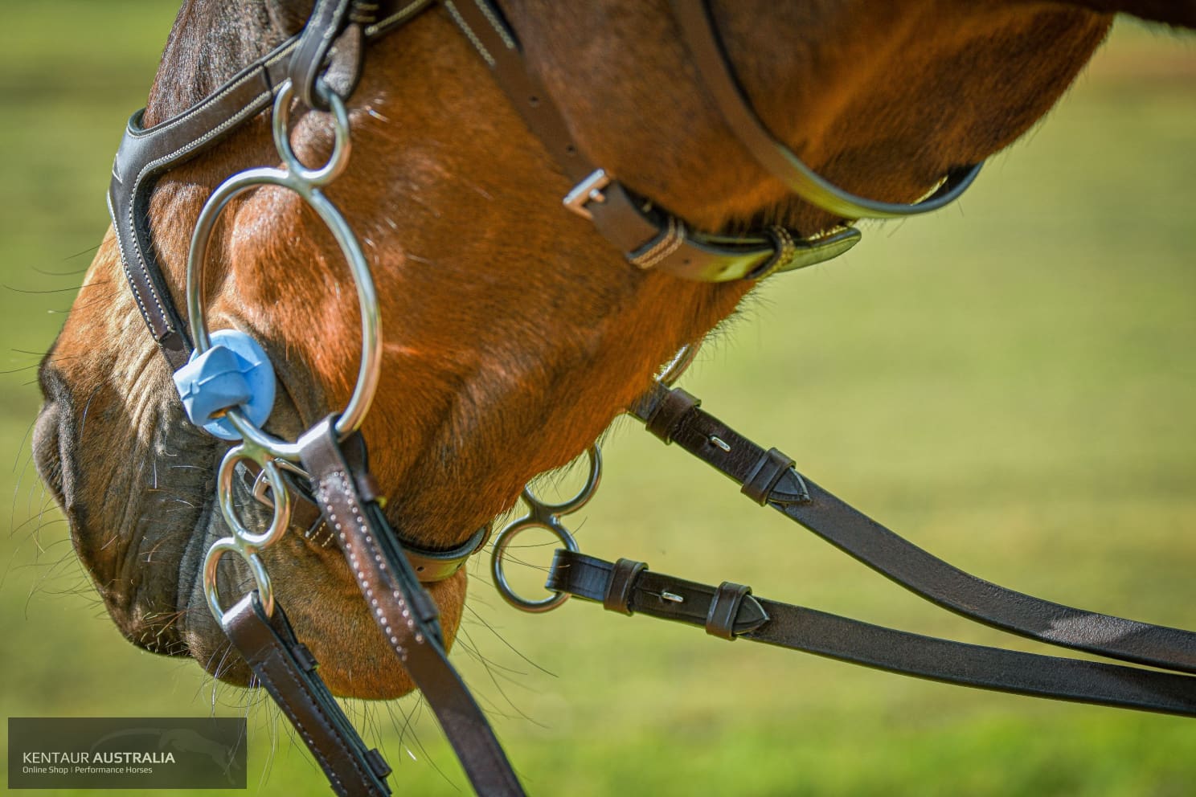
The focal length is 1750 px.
Report the longest visible dimension of the double ring gag bit seen at <249, 431>.
[A] 94mm
[B] 153mm
B

Range to the small metal ring seen at <275, 503>?
[A] 258mm
[B] 512mm
B

How far apart, point to point, are the double ring gag bit seen at <249, 431> and the blue rubber bit guard seen at <226, 384>?
15mm

